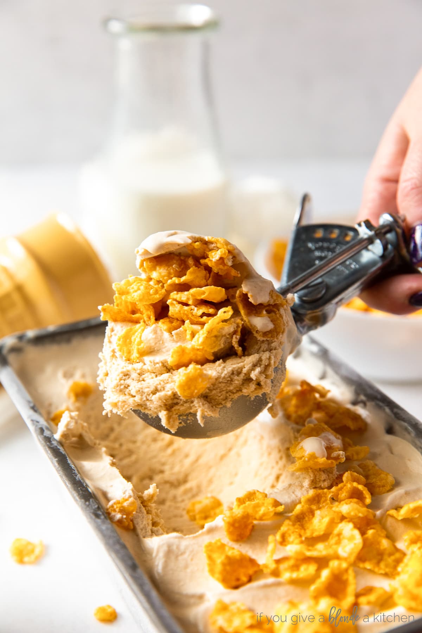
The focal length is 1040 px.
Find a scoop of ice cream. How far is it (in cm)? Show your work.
Position in the image: (192, 330)
Opposite edges: (102, 389), (267, 280)
Apparent size = sqrt((267 - 102)^2 + (389 - 280)^2) = 198 px
True size: about 6.8 cm
Depth = focal length * true size / apparent size = 1040 * 6.8 / 198 = 35.7 cm
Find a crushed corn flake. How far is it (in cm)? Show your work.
Position in the image: (229, 564)
Opposite edges: (204, 547), (251, 579)
Apparent size = sqrt((251 - 204)^2 + (579 - 547)^2) = 57 px
True size: about 1.8 cm
Depth = focal length * true size / apparent size = 1040 * 1.8 / 57 = 32.8 cm
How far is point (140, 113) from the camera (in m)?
0.590
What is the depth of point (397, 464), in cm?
37.3
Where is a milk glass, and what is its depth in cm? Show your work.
Position in the image: (157, 136)
Opposite edges: (135, 272), (174, 6)
Apparent size = sqrt((174 - 135)^2 + (272 - 6)^2) = 269 px
True size: about 15.2 cm
Depth = focal length * true size / apparent size = 1040 * 15.2 / 269 = 58.8 cm
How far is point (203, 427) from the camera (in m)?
0.370
